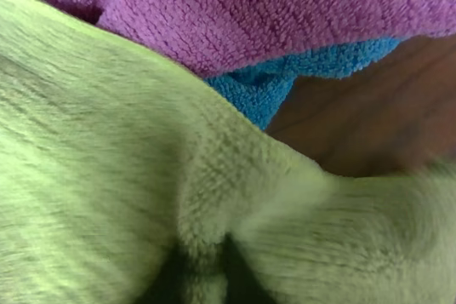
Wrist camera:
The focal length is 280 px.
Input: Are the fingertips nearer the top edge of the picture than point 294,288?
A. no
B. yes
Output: B
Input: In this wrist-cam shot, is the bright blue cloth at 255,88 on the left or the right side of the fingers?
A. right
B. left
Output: A
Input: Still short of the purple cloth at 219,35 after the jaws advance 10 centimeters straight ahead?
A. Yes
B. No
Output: B
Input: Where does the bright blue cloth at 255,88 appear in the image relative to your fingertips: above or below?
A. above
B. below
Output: A
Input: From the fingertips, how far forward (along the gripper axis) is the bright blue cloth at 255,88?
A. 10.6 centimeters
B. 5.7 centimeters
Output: B
